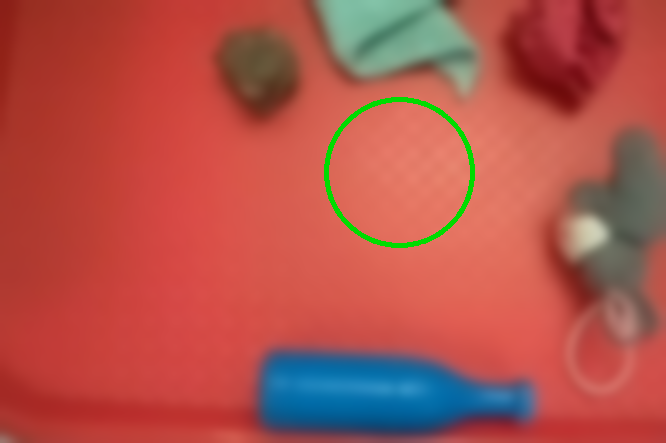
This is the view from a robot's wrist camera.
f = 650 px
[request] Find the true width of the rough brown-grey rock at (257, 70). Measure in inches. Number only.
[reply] 1.3
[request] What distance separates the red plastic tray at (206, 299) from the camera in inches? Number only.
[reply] 10.8
